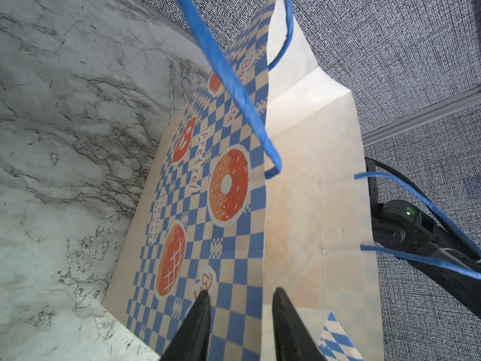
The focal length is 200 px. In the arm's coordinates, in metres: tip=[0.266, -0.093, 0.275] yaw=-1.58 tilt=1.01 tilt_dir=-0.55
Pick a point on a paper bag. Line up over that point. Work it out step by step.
Paper bag: pixel (193, 247)
Spot straight below the gripper: (238, 295)
Gap right in the picture: about 0.000 m
Gap up in the picture: about 0.022 m
Picture right, in the arm's axes = (cos(yaw), sin(yaw)) = (cos(-1.58), sin(-1.58)) = (-0.009, -1.000)
Picture up, in the arm's axes = (-sin(yaw), cos(yaw)) = (1.000, -0.009)
Move = gap right * picture right + gap up * picture up = 0.000 * (-0.009, -1.000) + 0.022 * (1.000, -0.009) = (0.022, 0.000) m
New position = tip + move = (0.266, -0.093) + (0.022, 0.000) = (0.288, -0.093) m
Distance to move = sqrt(0.022^2 + 0.000^2) = 0.022 m
Lined up before the move (within 0.02 m)? 0.022 >= 0.02, so no
